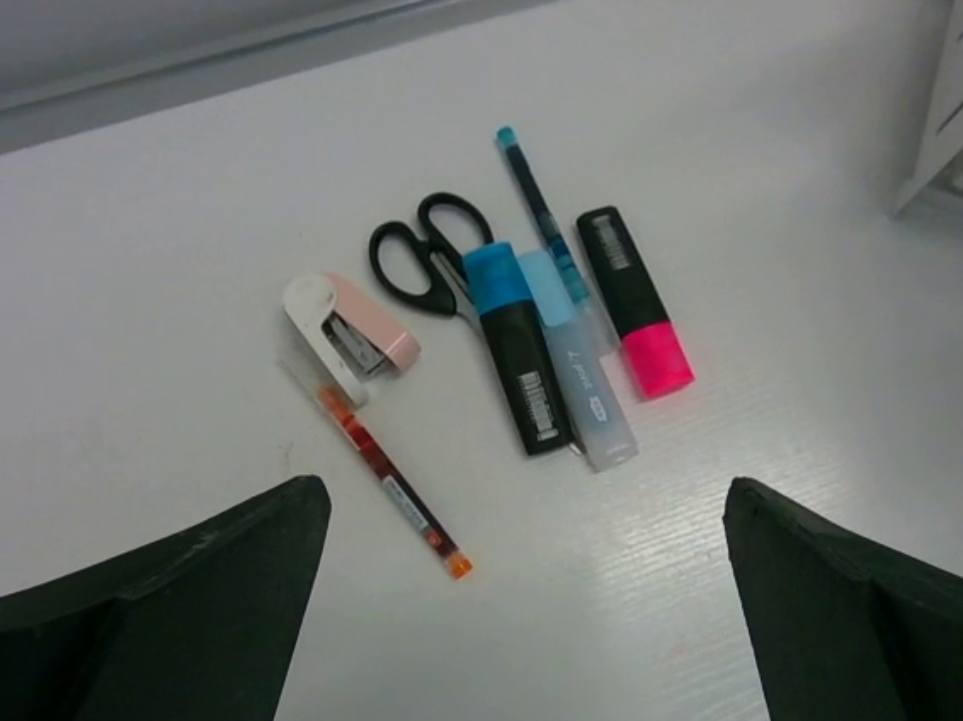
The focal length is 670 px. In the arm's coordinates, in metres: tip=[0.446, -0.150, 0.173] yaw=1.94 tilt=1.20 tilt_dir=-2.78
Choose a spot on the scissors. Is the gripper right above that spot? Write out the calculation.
Scissors: at (448, 298)
Where the gripper would land: (529, 562)
Offset right in the image ≈ -0.042 m
Offset up in the image ≈ 0.129 m
Image right, in the arm's axes = (cos(yaw), sin(yaw)) = (cos(1.94), sin(1.94)) = (-0.361, 0.933)
Image up, in the arm's axes = (-sin(yaw), cos(yaw)) = (-0.933, -0.361)
Move = offset right * image right + offset up * image up = -0.042 * (-0.361, 0.933) + 0.129 * (-0.933, -0.361) = (-0.105, -0.086) m
New position = tip + move = (0.446, -0.150) + (-0.105, -0.086) = (0.341, -0.236) m
Distance to move = sqrt((-0.105)^2 + (-0.086)^2) = 0.136 m
Lined up (within 0.02 m)? 0.136 >= 0.02, so no
